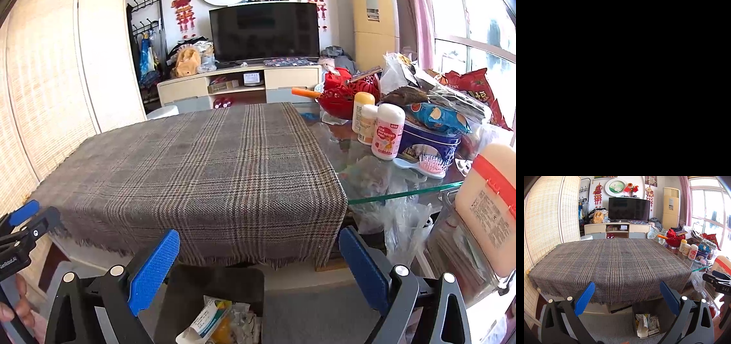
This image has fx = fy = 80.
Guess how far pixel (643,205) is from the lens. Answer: 169.0 cm
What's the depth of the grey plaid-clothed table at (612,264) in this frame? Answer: 34.7 cm
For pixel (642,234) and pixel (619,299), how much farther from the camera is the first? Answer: 139.9 cm
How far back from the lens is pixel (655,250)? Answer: 51.5 cm
